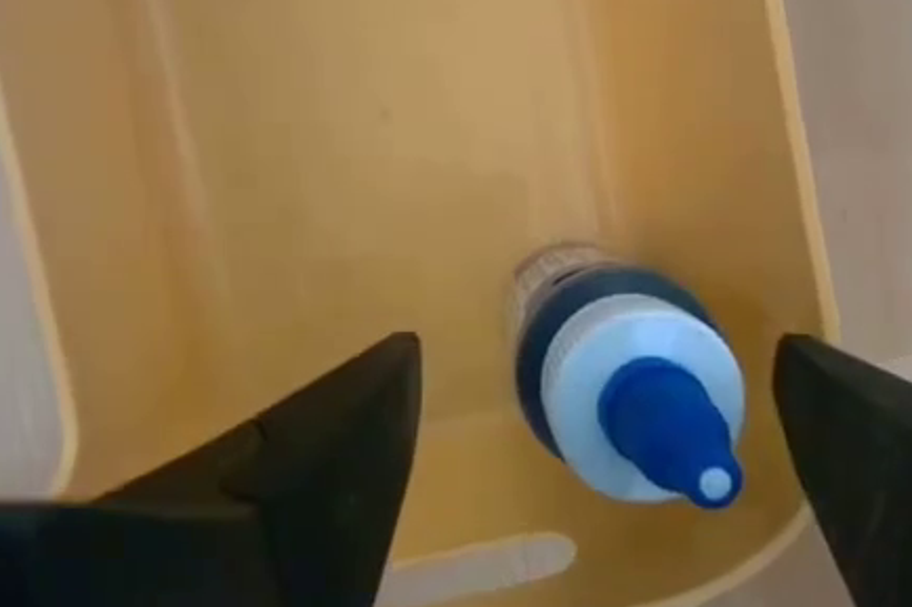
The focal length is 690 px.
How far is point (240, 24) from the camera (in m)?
0.18
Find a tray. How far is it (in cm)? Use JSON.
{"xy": [110, 139], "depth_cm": 15.2}
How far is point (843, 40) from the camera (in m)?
0.19
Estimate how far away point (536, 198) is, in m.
0.18
